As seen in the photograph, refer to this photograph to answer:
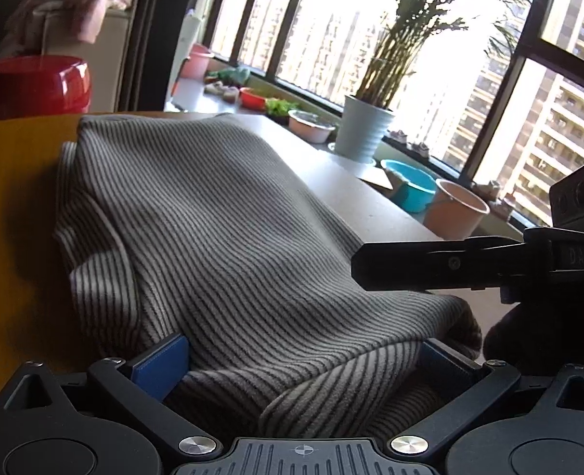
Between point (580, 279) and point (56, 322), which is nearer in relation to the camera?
point (580, 279)

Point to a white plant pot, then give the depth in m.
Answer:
(361, 132), 2.021 m

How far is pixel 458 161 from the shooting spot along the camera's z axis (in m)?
2.055

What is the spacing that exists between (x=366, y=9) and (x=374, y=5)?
0.078 m

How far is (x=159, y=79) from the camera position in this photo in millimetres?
1428

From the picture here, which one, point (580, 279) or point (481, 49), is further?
point (481, 49)

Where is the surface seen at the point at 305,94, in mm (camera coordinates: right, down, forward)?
(103, -1156, 2762)

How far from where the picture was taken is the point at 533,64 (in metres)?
1.547

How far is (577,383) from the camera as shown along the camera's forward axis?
69mm

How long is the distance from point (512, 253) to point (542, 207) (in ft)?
6.941

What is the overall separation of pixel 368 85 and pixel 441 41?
1.958 feet

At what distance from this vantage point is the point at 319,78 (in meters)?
2.790

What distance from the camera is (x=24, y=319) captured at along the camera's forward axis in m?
0.143

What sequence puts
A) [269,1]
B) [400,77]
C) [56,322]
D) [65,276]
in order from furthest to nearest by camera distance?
[269,1] → [400,77] → [65,276] → [56,322]

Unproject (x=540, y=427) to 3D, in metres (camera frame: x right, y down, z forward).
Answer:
(0.052, 0.039, 0.054)

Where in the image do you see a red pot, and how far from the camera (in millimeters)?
(32,85), 466 millimeters

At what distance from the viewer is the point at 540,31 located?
55.76 inches

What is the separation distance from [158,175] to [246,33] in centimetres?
378.4

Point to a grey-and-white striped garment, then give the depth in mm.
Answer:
(228, 234), 199 mm

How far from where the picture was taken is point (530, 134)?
66.66 inches
